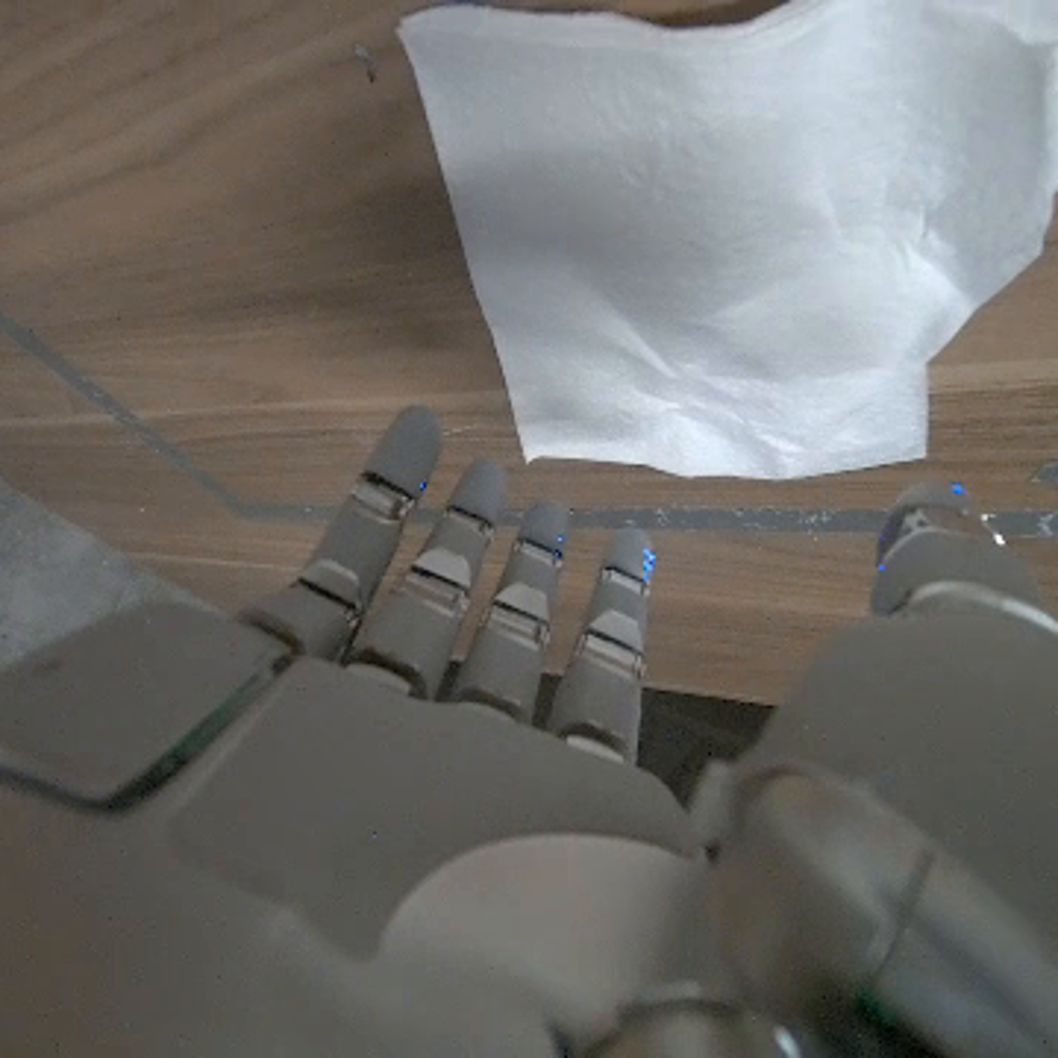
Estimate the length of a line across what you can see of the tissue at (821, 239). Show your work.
Real span ~ 14.3 cm
Edges: (462, 239), (1041, 239)
Span in the image = 1041 - 462 = 579 px
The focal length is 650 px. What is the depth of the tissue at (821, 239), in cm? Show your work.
Depth = focal length * real span / span in the image = 650 * 14.3 / 579 = 16.1 cm
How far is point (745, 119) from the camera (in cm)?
14.2
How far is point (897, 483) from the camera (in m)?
0.235
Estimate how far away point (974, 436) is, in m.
0.207
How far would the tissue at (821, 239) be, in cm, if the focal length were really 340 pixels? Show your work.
Depth = focal length * real span / span in the image = 340 * 14.3 / 579 = 8.4 cm
